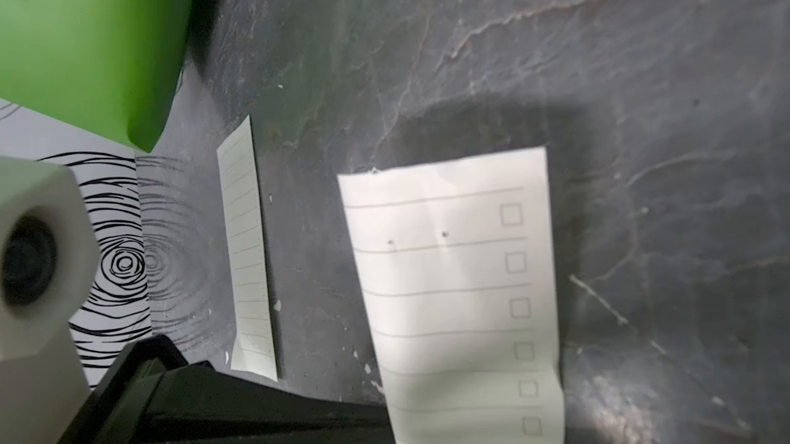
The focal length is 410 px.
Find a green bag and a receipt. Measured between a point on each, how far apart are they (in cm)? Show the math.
Green bag: at (34, 2), depth ≈ 20.1 cm
Receipt: at (450, 226), depth ≈ 8.9 cm
Offset across the image ≈ 23.5 cm
Depth offset = 20.1 − 8.9 = 11.2 cm
Total distance = √(offset across the image² + depth offset²) = √(23.5² + 11.2²) = 26.0 cm
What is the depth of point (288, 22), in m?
0.180
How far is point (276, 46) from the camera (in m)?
0.192
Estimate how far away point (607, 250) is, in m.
0.085
